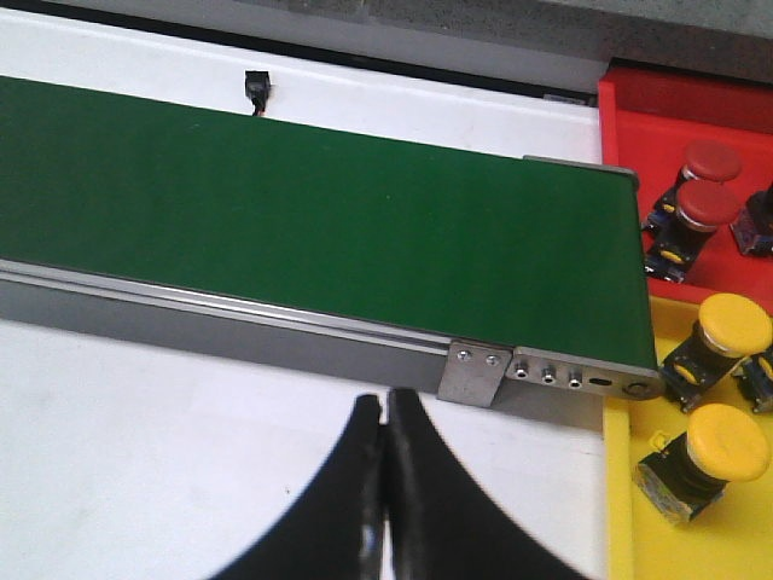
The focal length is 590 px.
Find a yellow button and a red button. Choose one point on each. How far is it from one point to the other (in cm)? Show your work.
Yellow button: pixel (728, 447), depth ≈ 27.8 cm
Red button: pixel (715, 162), depth ≈ 40.0 cm
Difference in the image plane ≈ 16.7 cm
Depth difference = 40.0 - 27.8 = 12.2 cm
Distance = √(difference in the image plane² + depth difference²) = √(16.7² + 12.2²) = 20.7 cm
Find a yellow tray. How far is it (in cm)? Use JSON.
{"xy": [726, 544], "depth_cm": 32.6}
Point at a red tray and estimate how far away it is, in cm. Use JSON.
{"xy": [654, 114], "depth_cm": 54.5}
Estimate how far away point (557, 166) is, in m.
0.400
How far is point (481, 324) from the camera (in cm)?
32.2
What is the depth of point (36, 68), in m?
0.545
